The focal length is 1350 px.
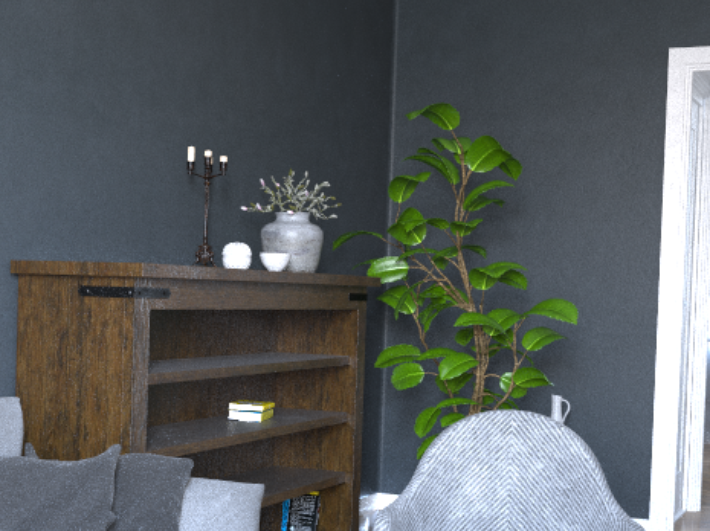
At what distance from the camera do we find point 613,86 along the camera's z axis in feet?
21.6

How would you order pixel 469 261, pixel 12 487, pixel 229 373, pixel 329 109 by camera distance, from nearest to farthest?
pixel 12 487, pixel 229 373, pixel 329 109, pixel 469 261

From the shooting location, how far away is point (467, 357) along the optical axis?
5538 mm

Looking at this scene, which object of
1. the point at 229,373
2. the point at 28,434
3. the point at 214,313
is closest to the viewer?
the point at 28,434

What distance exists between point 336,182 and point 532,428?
296 cm

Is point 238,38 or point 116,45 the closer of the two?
point 116,45

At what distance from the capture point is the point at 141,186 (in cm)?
466

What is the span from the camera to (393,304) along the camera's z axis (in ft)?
19.7

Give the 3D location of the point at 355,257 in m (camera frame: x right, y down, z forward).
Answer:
(0.00, -0.04, 6.56)

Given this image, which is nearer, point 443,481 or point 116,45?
point 443,481

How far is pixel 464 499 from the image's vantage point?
137 inches

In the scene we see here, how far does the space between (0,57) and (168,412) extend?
58.2 inches

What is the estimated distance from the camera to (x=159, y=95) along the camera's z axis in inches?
188

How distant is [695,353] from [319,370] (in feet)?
8.47

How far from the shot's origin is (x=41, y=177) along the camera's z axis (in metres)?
4.11

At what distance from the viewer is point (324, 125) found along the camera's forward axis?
617 cm

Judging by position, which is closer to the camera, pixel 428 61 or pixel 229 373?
pixel 229 373

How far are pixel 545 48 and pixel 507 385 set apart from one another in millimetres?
1882

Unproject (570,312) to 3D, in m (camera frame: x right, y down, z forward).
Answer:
(0.83, 0.18, 5.30)

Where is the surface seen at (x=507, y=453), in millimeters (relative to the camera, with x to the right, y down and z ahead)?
(393, 488, 3519)

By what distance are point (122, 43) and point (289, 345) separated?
161 cm

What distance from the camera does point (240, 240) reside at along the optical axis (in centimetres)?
540

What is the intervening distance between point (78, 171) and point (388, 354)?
209 centimetres
